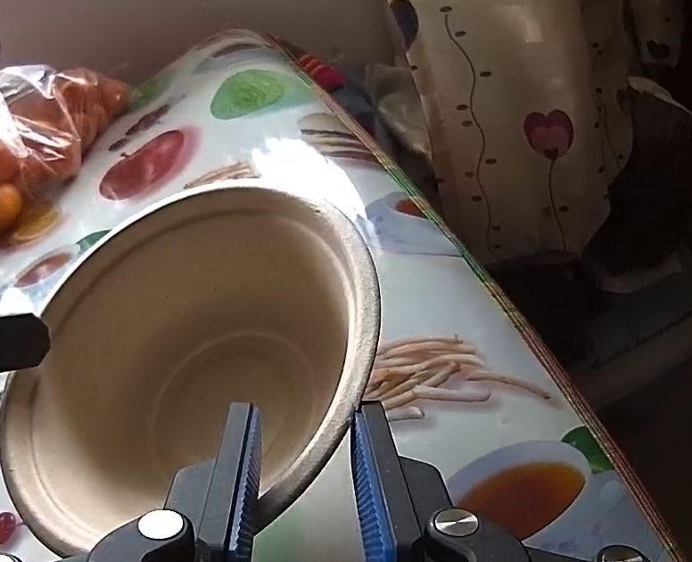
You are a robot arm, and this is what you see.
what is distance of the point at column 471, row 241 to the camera approx. 48.7 cm
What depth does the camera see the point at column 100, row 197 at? approx. 40.3 cm
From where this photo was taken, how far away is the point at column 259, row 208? approx. 18.5 cm
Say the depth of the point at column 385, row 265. approx. 25.6 cm
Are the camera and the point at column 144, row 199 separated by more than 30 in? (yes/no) no
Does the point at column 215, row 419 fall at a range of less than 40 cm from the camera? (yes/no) yes
